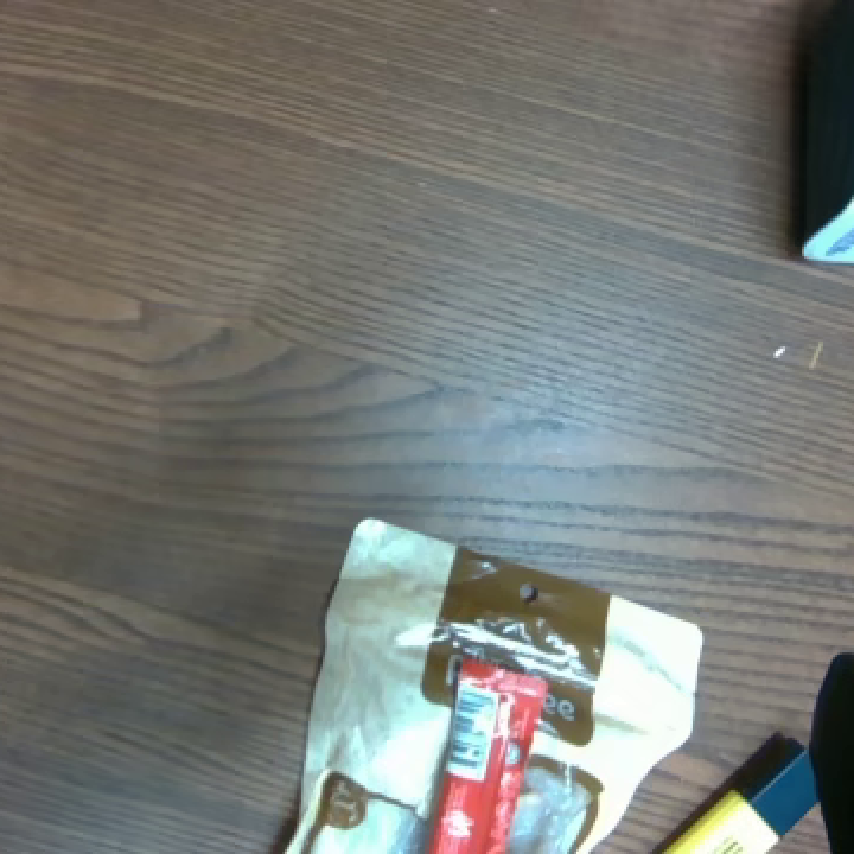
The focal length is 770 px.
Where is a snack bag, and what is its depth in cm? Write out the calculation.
Pixel: (437, 606)
Edge pixels: (317, 684), (680, 744)
Size in pixels = sqrt((680 - 317)^2 + (744 - 684)^2) = 368 px
True size: about 15.1 cm
Distance = focal length * true size / size in pixels = 770 * 15.1 / 368 = 31.6 cm
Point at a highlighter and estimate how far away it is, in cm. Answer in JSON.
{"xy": [757, 810], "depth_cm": 31.3}
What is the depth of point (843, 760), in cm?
8.2
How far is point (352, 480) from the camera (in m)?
0.328
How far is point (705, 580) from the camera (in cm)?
33.1
